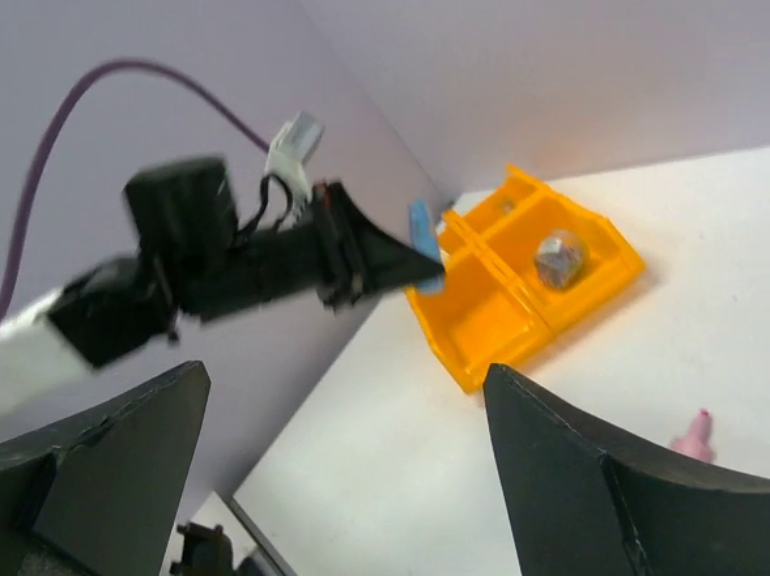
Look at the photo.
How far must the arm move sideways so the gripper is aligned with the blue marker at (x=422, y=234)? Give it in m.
Just about 0.056 m to the right.
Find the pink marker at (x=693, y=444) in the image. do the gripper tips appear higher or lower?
The gripper tips are higher in the image.
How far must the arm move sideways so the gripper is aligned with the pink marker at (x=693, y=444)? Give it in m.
Just about 0.270 m to the right.
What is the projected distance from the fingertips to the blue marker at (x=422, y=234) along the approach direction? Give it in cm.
Something like 25.9 cm.
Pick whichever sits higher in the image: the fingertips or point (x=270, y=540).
In the image, the fingertips appear higher than point (x=270, y=540).
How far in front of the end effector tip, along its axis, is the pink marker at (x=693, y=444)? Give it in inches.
Roughly 3.9 in ahead of the tips.
